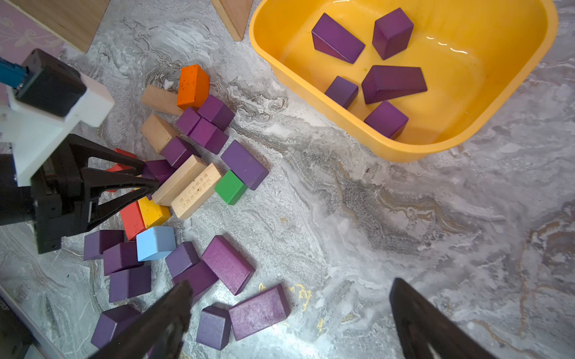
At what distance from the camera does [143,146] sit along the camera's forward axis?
324 millimetres

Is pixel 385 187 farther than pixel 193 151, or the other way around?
pixel 193 151

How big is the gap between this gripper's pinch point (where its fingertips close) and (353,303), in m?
0.14

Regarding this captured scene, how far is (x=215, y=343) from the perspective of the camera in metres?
0.21

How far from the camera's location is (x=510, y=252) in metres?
0.17

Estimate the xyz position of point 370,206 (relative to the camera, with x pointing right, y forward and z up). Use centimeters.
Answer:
(8.7, 21.1, -3.0)

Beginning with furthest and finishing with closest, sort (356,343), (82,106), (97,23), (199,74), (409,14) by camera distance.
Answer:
(97,23) → (199,74) → (409,14) → (356,343) → (82,106)

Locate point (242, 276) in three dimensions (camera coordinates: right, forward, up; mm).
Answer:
(-49, 217, -101)

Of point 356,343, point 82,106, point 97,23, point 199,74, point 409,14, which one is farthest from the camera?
point 97,23

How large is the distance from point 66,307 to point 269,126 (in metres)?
0.38

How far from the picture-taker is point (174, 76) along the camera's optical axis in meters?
0.34

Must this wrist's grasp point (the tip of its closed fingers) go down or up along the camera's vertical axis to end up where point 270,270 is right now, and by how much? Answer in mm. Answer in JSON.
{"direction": "down", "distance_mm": 48}

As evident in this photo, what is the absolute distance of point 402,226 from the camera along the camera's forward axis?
199 millimetres

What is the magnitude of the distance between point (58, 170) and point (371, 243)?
29.2cm

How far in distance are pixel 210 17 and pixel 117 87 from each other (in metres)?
0.21

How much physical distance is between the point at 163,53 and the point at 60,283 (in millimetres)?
380

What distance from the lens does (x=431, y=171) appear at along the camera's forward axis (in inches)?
8.00

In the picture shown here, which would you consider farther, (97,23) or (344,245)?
(97,23)

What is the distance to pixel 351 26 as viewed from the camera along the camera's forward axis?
26.4 cm

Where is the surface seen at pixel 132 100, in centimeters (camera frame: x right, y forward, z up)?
(-27.6, 35.9, 12.6)

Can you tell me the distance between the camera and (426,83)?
0.725 feet

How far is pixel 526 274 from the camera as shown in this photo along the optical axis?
0.17 metres

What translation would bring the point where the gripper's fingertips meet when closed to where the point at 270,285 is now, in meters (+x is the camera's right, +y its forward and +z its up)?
(-0.019, 0.126, -0.061)

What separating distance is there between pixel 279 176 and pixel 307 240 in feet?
0.25

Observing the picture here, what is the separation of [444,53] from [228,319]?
1.175 feet

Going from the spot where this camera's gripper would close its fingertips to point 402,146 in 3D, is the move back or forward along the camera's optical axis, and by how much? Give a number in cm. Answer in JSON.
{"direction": "forward", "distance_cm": 5.8}
